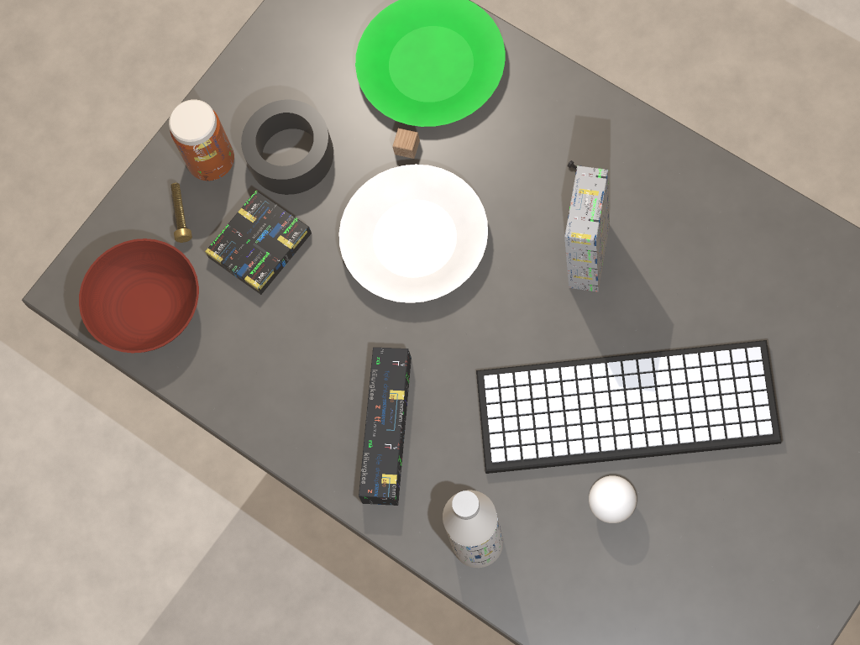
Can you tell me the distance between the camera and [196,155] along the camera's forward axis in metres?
2.435

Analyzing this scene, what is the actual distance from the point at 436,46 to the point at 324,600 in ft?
3.448

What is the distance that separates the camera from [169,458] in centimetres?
328.2

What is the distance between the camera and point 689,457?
2.323 m

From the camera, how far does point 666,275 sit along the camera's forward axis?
2406 mm

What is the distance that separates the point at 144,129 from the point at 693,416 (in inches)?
59.93

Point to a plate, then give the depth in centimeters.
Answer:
(413,233), 245.5 centimeters

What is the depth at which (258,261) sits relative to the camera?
2442 millimetres

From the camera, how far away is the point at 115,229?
2503mm

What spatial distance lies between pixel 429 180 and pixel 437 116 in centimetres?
9.2

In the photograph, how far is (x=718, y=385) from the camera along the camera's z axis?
2336mm

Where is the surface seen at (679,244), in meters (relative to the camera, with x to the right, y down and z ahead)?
(0.314, -0.098, 2.419)

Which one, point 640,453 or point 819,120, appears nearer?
point 640,453

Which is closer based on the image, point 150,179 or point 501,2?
point 150,179

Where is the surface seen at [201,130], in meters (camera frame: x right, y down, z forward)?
(-0.285, -0.240, 2.404)

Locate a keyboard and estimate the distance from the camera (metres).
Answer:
[627, 406], 2.338 metres

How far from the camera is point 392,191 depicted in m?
2.471

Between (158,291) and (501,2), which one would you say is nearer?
(158,291)

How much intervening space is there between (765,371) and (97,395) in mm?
1404
